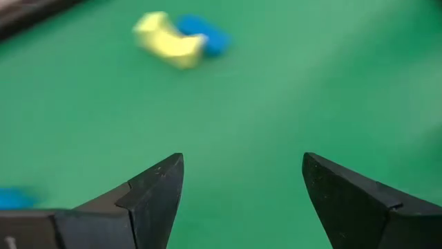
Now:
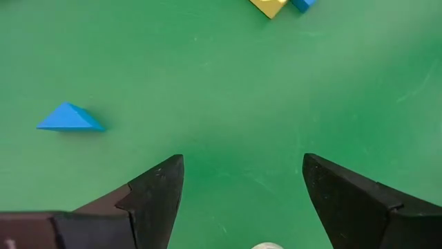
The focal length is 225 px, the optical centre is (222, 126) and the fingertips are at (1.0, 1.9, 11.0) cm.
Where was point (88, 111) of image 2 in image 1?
[20, 187]
